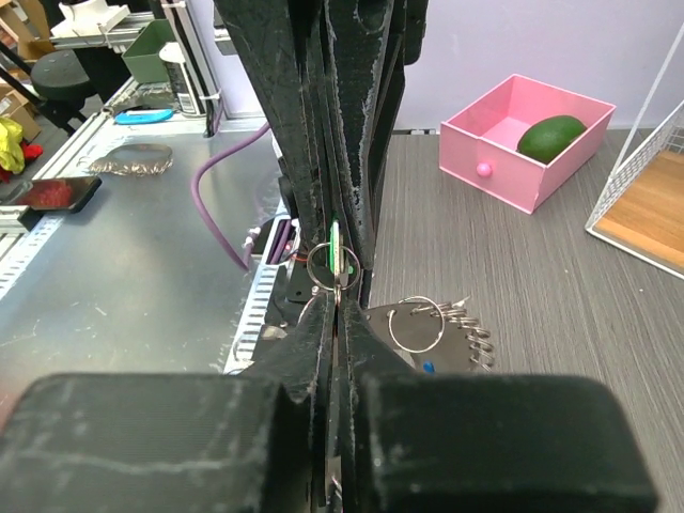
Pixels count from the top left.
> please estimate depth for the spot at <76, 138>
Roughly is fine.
79 centimetres.
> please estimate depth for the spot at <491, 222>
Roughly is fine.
52 centimetres.
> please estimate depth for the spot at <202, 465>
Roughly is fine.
3 centimetres.
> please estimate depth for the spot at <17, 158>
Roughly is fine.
216 centimetres.
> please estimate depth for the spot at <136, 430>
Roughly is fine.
3 centimetres.
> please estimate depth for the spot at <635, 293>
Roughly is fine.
43 centimetres.
